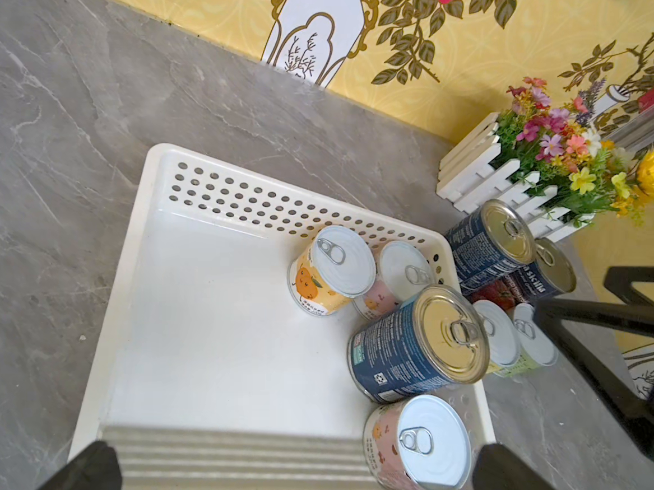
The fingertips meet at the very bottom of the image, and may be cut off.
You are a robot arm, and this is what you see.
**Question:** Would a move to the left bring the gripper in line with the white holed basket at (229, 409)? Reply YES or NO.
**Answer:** YES

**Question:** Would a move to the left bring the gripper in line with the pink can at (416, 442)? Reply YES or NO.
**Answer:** NO

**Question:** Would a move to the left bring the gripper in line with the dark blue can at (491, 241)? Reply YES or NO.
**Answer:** NO

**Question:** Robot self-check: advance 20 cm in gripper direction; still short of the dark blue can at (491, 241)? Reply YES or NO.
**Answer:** YES

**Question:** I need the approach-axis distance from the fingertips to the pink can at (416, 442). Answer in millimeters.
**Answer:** Roughly 160 mm.

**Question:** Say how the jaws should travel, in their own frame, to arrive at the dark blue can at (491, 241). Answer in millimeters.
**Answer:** The gripper should go 235 mm right, 101 mm down and 335 mm forward.

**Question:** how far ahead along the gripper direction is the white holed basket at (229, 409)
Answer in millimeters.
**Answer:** Roughly 177 mm ahead of the tips.

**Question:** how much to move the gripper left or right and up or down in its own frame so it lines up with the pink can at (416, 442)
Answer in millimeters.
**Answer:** The in-plane displacement from the gripper axis to the pink can at (416, 442) amounts to 111 mm right and 199 mm down.

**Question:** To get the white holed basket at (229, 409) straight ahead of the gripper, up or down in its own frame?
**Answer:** You'd move down.

